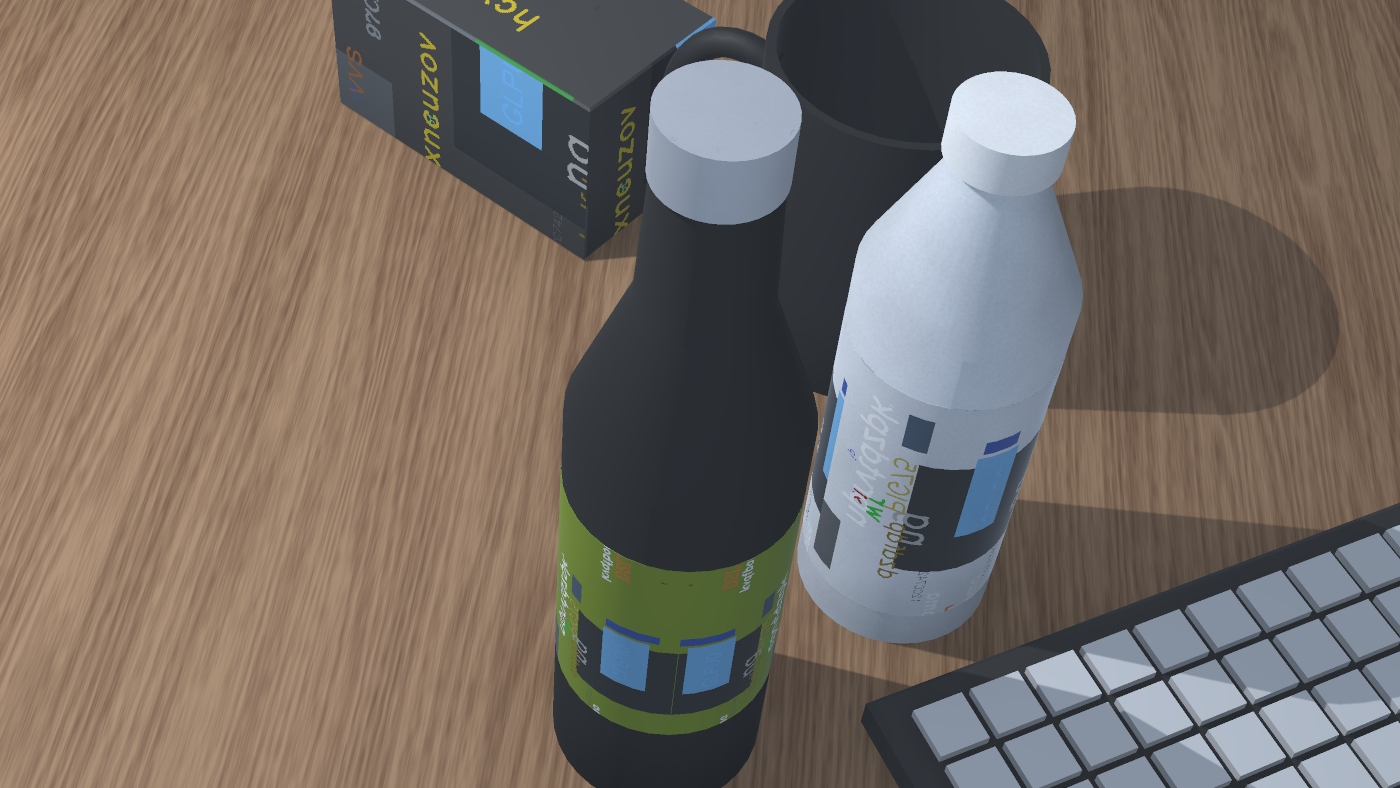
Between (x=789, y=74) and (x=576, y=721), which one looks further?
(x=789, y=74)

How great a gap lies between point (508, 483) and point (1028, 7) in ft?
1.068

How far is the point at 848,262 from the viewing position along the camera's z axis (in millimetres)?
580

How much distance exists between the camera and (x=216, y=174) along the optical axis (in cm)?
67.4

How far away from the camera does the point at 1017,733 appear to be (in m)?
0.534

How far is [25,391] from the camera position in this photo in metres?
0.603

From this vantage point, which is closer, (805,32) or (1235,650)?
(1235,650)

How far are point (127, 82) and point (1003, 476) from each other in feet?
1.243

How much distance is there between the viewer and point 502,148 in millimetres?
652

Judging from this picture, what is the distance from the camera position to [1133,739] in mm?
535

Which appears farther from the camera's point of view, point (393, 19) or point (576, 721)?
point (393, 19)

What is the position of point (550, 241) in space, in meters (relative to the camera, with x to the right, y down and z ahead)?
(-0.053, -0.054, 0.665)

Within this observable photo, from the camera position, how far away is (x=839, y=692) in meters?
0.554

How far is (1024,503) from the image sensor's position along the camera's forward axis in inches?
23.84

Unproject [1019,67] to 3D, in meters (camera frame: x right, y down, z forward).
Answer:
(0.101, -0.103, 0.590)

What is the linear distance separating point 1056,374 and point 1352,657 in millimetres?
147

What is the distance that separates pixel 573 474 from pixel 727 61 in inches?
4.32

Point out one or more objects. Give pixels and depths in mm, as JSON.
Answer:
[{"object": "bottle", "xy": [944, 370], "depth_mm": 473}]
